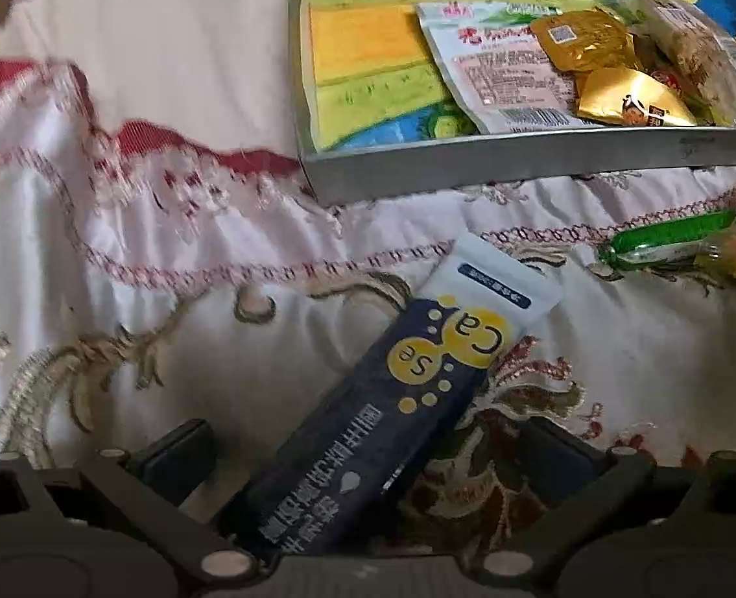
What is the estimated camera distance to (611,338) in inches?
6.26

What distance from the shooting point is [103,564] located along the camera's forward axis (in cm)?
5.1

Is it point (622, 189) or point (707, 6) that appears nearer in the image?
point (622, 189)

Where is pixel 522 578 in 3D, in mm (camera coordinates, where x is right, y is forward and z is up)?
(20, 54, -37)

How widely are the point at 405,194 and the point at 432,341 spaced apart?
0.08m

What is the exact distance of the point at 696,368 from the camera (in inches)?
5.93

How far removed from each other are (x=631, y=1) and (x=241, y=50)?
25.9 cm

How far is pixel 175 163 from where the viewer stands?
210 millimetres

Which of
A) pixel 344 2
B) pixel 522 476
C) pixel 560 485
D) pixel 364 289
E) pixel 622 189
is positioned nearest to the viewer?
pixel 560 485

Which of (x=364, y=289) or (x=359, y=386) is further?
(x=364, y=289)

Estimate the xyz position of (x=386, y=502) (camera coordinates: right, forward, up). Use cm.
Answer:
(0.5, 12.8, -5.8)

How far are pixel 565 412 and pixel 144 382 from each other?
5.87 inches

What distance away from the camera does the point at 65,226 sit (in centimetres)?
16.3

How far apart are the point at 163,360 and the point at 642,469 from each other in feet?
0.52

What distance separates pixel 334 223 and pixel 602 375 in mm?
125

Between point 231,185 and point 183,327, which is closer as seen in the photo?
point 183,327

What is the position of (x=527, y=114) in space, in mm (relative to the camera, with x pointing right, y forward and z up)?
(76, 210, 88)

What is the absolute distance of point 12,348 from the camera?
0.405 feet

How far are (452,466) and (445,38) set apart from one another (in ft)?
0.75

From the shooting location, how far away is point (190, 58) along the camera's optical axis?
0.800ft

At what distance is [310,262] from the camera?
0.19m

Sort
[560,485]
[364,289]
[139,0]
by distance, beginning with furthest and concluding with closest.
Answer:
[139,0] > [364,289] > [560,485]

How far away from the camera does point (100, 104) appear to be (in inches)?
8.62
